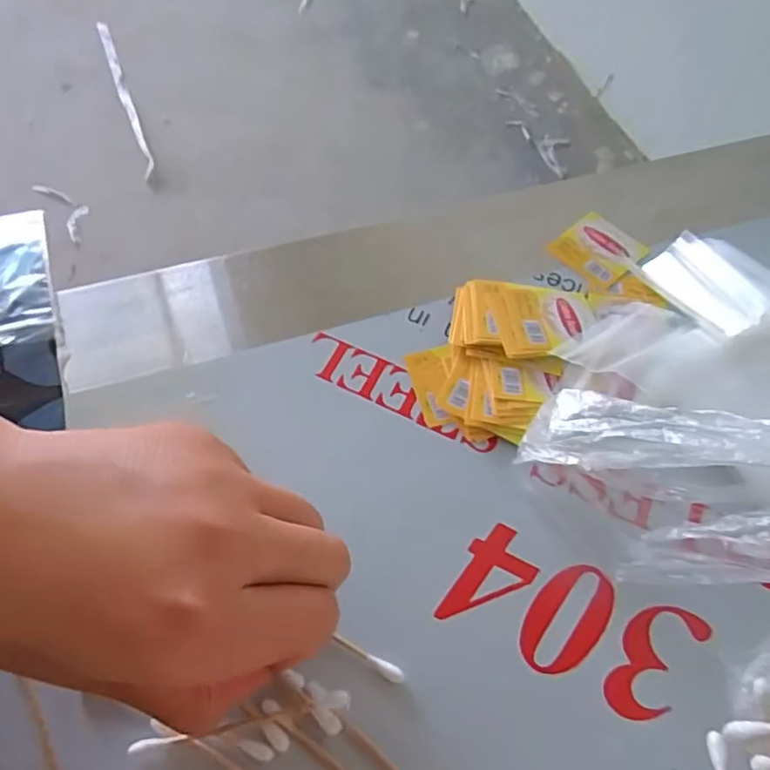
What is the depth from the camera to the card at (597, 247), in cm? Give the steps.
Opposite edges: (571, 225), (628, 275)
Physical size parallel to the image plane ≈ 4.0 cm
Size in pixels = √((628 - 571)² + (275 - 225)²) = 76 px
Focal length ≈ 600 px
Distance from the camera = focal length · physical size / size in pixels = 600 · 4.0 / 76 = 31.6 cm
